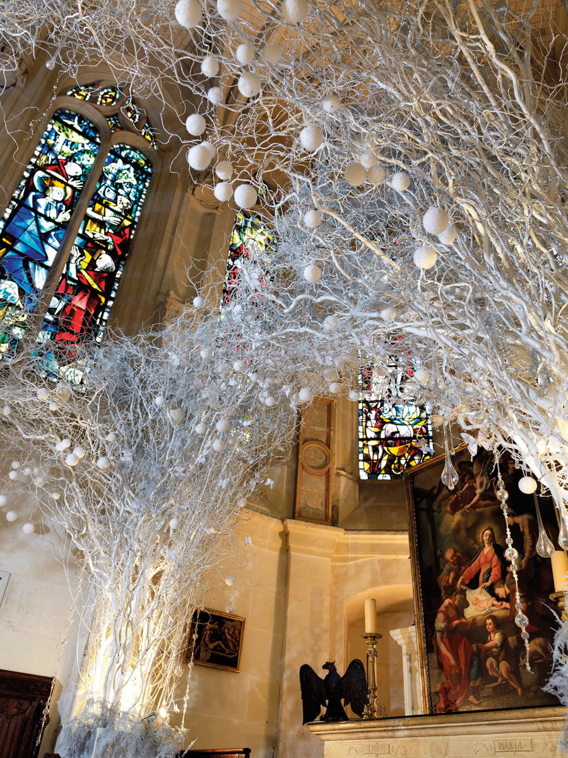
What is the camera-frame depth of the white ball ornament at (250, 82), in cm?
195.6
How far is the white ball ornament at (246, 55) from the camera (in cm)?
195.0
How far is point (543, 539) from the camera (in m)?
2.38
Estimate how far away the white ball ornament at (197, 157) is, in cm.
200.4
